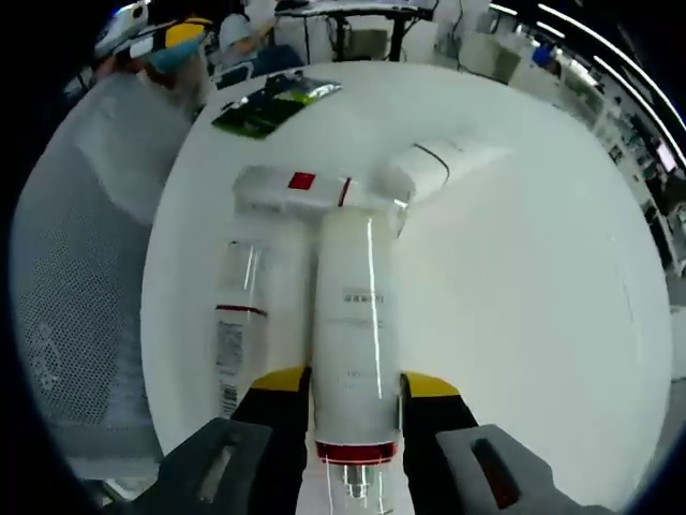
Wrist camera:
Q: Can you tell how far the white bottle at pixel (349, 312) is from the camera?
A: about 10.4 cm
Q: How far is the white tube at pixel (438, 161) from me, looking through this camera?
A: about 14.6 cm
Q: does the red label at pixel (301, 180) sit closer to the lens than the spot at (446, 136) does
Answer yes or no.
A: yes
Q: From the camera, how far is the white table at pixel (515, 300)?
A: about 14.2 cm
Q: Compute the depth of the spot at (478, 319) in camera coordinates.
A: about 13.7 cm
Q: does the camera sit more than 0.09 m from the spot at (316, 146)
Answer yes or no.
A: yes
